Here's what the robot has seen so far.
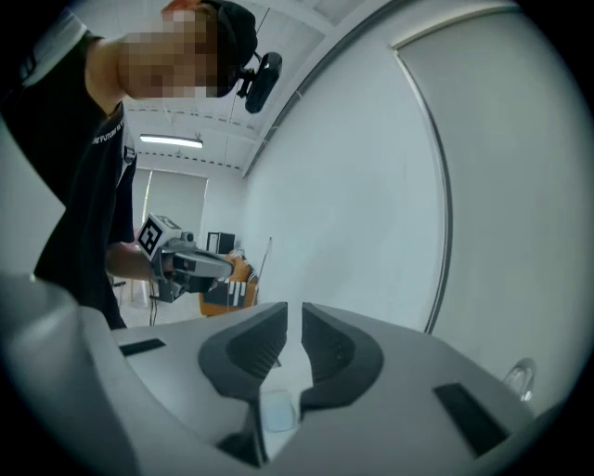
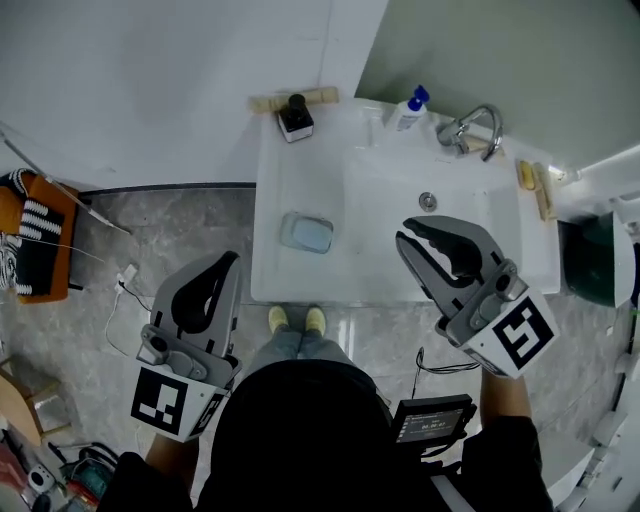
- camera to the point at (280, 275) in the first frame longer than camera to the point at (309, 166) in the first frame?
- Yes.
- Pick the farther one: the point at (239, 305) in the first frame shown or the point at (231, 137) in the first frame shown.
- The point at (231, 137) in the first frame shown.
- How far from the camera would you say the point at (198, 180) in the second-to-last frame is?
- ~3.20 meters.
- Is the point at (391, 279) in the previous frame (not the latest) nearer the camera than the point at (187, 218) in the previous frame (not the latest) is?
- Yes.
